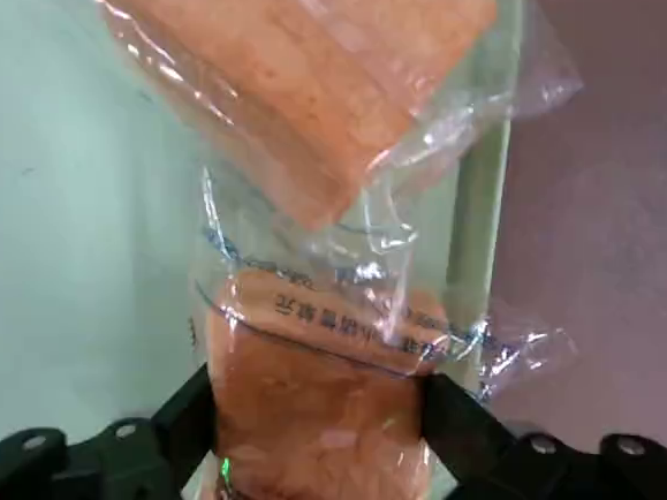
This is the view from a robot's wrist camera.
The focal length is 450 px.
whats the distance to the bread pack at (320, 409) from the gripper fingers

1.5 inches

